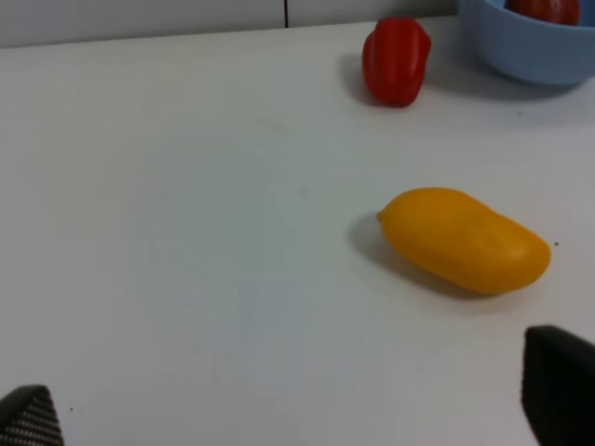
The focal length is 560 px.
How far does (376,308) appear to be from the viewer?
405 millimetres

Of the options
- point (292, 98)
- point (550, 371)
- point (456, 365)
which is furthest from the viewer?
point (292, 98)

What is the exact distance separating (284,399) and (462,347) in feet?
0.41

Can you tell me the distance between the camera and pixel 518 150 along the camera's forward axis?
0.52 metres

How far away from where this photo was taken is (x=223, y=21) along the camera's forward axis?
674 mm

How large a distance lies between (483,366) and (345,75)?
34.8 centimetres

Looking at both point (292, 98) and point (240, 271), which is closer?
point (240, 271)

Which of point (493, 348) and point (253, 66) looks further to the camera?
point (253, 66)

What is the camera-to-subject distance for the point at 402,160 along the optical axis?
514mm

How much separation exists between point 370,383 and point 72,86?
430 millimetres

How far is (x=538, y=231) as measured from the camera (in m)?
0.46

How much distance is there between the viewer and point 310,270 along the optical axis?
16.84 inches

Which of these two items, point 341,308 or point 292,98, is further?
point 292,98

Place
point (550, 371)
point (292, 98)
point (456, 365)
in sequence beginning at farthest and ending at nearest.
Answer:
1. point (292, 98)
2. point (456, 365)
3. point (550, 371)

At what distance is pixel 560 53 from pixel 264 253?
315 mm

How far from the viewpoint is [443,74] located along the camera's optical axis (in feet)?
1.99

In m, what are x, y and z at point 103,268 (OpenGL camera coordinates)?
(-0.150, -0.032, -0.427)

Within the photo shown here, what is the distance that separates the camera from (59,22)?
0.65 meters

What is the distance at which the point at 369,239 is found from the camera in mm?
450

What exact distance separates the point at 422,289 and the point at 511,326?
0.07 meters

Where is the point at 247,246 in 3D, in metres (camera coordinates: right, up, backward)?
(-0.043, -0.016, -0.443)

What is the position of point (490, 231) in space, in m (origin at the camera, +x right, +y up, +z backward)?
(0.122, -0.003, -0.369)

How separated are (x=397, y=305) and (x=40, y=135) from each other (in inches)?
14.36
